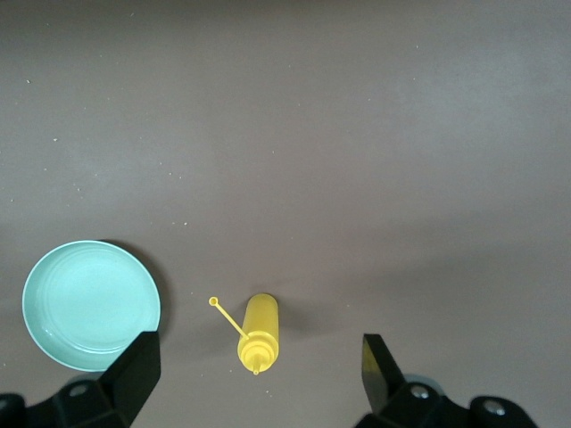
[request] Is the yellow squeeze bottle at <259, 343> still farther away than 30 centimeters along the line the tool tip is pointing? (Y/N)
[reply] N
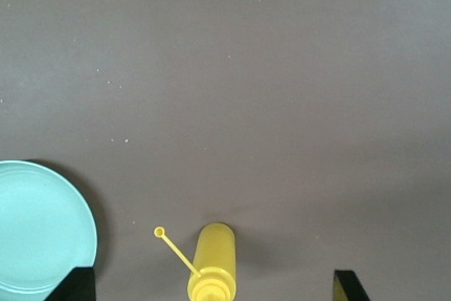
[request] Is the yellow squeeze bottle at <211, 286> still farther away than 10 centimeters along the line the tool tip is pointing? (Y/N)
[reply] Y
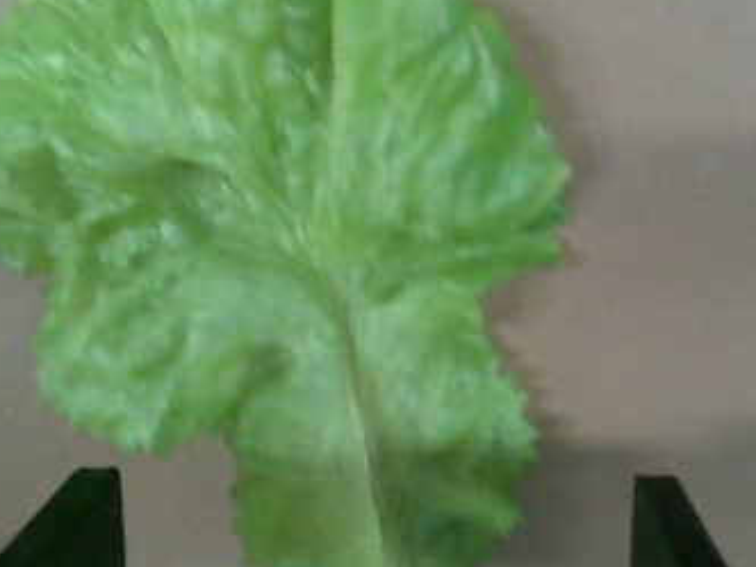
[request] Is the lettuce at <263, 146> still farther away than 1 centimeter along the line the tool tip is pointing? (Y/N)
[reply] Y
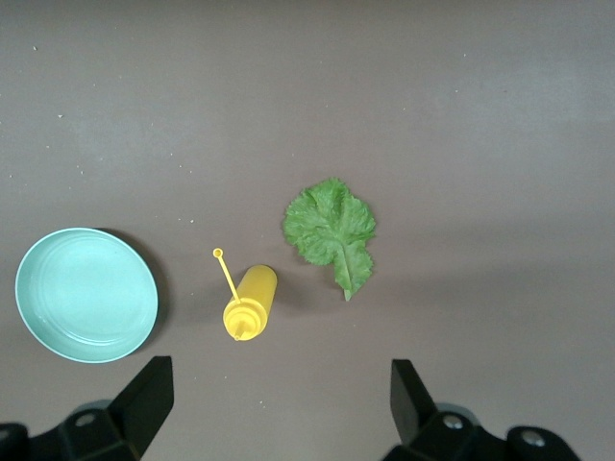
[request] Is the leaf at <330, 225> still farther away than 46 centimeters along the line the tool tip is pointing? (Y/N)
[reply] N
